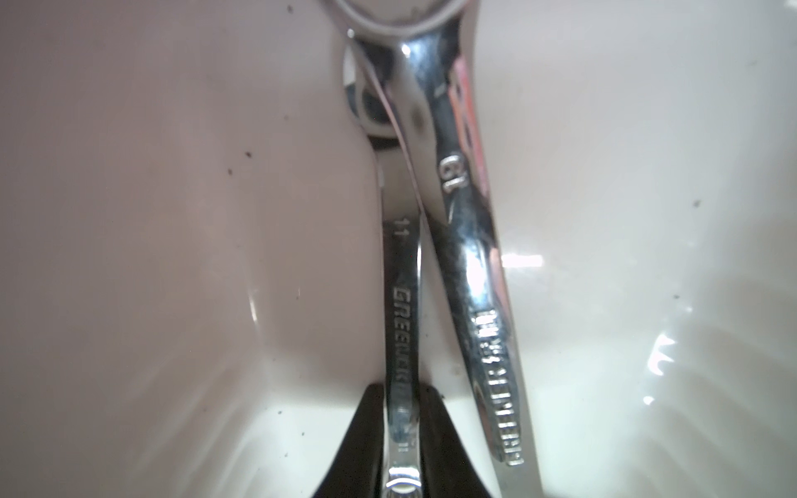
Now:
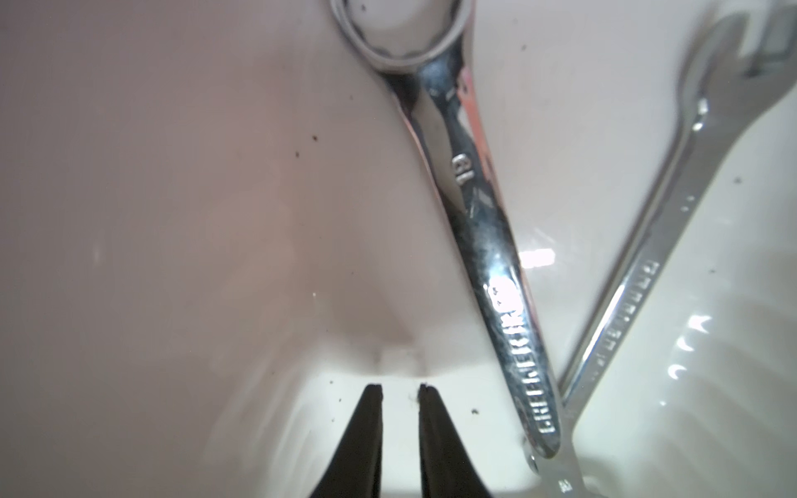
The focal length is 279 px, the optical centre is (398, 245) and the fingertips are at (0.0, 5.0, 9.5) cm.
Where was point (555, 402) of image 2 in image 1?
[526, 436]
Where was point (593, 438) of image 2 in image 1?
[561, 477]
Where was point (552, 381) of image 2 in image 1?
[524, 412]
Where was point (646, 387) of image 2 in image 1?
[617, 413]
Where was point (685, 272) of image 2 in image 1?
[652, 296]
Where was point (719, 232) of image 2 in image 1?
[683, 255]
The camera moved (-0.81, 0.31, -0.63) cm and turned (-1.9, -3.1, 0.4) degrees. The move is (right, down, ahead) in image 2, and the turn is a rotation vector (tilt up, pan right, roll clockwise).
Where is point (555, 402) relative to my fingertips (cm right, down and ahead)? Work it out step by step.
Same point in image 1: (526, 436)
Lens distortion: small, but non-square pixels can throw off triangulation
Depth ≈ 10.3 cm
Right of the camera ≈ 5.8 cm
Down from the camera ≈ 5.5 cm
Offset = (right, down, depth) − fingertips = (5.8, 5.5, 10.3) − (0.0, 5.0, 9.5) = (5.8, 0.5, 0.8) cm
Would closing now pinch that exact spot? no
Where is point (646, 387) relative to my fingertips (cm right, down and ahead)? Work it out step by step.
Same point in image 1: (617, 413)
Lens distortion: small
Without the rotation = (617, 413) rotated by (1.9, 3.1, -0.4) degrees = (639, 406)
Shift in y = 406 − 387 = 19 px
Pixels from centre = 406 − 245 = 161 px
Depth = (focal length × move down − pixels from centre × move ahead) / shift = (279 × 0.31 − 161 × (-0.63)) / 19 = (86.49 − (-101.43)) / 19 = 187.92 / 19 = 9.9 cm
Right of the camera ≈ 8.8 cm
Down from the camera ≈ 4.7 cm
Offset = (right, down, depth) − fingertips = (8.8, 4.7, 9.9) − (0.0, 5.0, 9.5) = (8.8, -0.3, 0.4) cm
Would closing now pinch that exact spot? no
